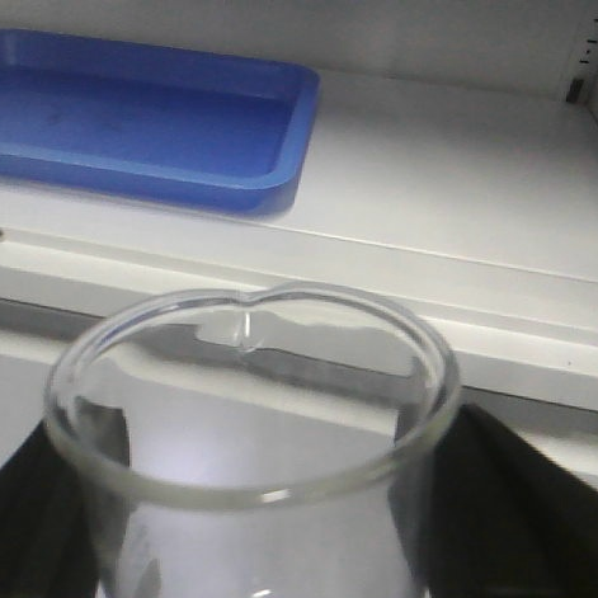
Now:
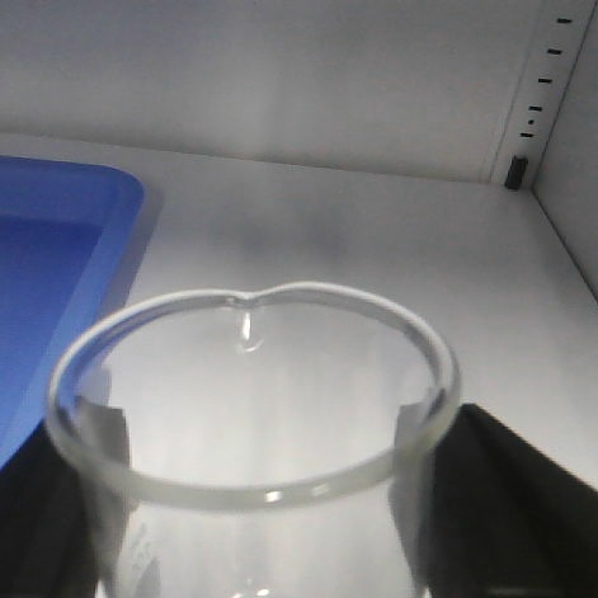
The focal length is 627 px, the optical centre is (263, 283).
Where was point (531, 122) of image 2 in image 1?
[588, 52]
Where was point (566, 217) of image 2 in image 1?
out of view
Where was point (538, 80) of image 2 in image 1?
[595, 20]
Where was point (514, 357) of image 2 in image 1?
[557, 180]
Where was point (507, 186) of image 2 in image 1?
[567, 100]
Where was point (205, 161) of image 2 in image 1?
[343, 76]
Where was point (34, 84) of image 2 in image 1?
[228, 18]
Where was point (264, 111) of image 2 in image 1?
[389, 40]
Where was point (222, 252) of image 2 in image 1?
[363, 121]
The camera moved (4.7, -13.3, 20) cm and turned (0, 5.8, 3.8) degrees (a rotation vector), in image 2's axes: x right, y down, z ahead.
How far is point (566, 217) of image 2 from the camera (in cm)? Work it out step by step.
Same point in image 1: out of view, so can't triangulate
Depth by eye ~ 42.5 cm
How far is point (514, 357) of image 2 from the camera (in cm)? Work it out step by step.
Same point in image 1: (557, 180)
Lens distortion: small
Corrected for the turn = (557, 180) rotated by (0, -5.8, -3.8) degrees = (476, 168)
Disparity in y = 168 - 357 = -189 px
Pixels from centre = 168 - 283 = -115 px
Depth = (focal length * move down - pixels from centre * move ahead) / disparity = (627 * (-13.3) - (-115) * 20) / (-189) = (-8339.1 - (-2300)) / (-189) = -6039.1 / (-189) = 32.0 cm
